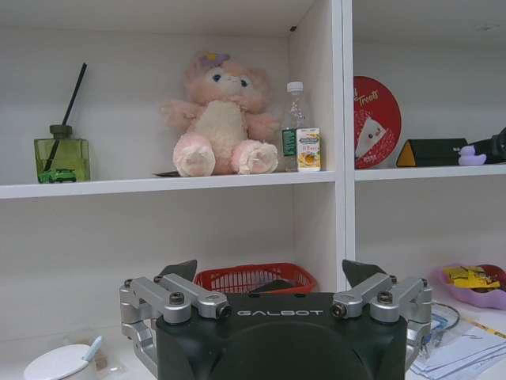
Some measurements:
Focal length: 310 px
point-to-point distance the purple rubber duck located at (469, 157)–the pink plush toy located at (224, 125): 529 mm
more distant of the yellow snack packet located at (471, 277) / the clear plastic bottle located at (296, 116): The yellow snack packet
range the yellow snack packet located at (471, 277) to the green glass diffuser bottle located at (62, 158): 959 mm
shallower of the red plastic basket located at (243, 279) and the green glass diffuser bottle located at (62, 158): The green glass diffuser bottle
